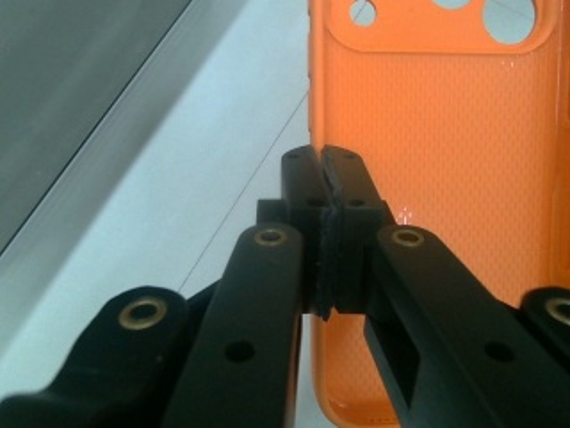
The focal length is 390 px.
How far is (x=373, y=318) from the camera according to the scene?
7.8cm

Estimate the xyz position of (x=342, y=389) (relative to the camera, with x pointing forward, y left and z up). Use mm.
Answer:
(104, -16, -48)

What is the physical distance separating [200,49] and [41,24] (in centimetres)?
8.5

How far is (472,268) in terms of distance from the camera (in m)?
0.106

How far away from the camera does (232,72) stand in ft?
0.662

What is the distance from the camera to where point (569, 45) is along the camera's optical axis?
9.5 cm

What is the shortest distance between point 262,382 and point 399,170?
0.072 metres

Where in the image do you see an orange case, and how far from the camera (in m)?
[449,179], 0.102 m

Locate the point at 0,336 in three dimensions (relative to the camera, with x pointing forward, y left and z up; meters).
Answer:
(0.168, 0.124, -0.053)

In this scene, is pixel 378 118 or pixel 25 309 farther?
pixel 25 309

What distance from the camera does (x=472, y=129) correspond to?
3.95 inches

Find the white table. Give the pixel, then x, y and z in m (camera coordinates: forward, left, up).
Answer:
(209, 179), at (0.188, 0.037, 0.017)

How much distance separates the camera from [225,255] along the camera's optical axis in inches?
7.07

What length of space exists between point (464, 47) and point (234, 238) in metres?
0.122

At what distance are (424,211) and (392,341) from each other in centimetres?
4.4

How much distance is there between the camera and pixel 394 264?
0.066 meters

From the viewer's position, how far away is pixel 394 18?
98mm

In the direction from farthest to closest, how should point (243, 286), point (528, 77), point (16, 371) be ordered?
point (16, 371) > point (528, 77) > point (243, 286)

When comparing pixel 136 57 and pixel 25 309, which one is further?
pixel 136 57
